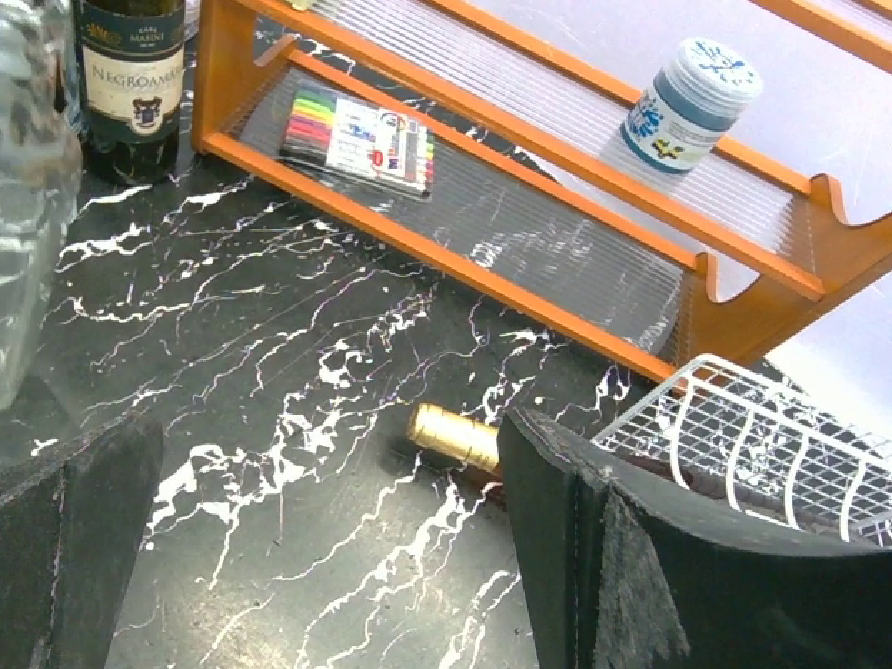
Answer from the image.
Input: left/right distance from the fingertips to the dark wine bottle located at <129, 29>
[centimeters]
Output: 13.8 cm left.
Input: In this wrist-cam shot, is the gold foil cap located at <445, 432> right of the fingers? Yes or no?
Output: Yes.
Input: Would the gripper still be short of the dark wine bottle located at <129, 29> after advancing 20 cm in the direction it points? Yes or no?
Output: Yes.
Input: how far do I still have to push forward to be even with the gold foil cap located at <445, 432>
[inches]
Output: Approx. 5.5 in.
